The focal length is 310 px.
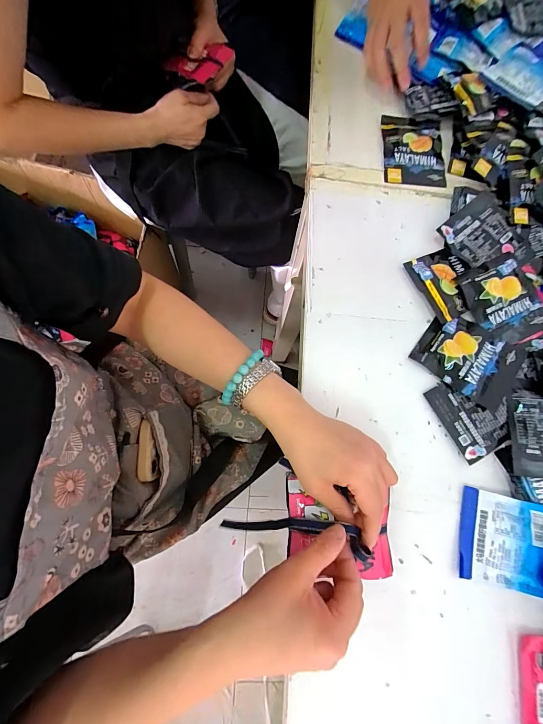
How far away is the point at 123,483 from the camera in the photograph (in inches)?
13.87

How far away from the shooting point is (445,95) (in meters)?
0.449

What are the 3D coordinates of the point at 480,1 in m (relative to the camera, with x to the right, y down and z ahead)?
(0.312, -0.536, 0.460)

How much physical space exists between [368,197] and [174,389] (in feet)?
1.235

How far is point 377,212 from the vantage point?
1.334 feet

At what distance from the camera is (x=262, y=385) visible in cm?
29.0

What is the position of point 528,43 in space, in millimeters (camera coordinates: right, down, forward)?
(378, -469, 454)

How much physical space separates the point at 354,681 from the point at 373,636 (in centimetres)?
4.0

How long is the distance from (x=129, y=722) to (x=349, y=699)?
192 mm

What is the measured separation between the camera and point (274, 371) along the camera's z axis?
312mm

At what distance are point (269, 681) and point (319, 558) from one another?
1038 mm

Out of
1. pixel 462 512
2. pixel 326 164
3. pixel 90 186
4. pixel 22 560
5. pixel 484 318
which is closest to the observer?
pixel 22 560

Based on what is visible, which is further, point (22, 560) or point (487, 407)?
point (487, 407)

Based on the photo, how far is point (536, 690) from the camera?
29.8 cm

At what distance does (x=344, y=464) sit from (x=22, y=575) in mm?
236

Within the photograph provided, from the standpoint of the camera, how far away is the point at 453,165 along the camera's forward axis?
0.435m

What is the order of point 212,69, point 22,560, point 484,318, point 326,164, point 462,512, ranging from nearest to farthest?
point 22,560 < point 462,512 < point 484,318 < point 326,164 < point 212,69

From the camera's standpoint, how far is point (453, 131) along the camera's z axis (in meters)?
0.446

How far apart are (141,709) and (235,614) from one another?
0.089 meters

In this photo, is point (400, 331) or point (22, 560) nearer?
point (22, 560)

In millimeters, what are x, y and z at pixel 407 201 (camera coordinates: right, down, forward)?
(183, -216, 417)

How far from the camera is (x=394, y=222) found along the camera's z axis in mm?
403

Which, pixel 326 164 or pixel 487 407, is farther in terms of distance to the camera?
pixel 326 164
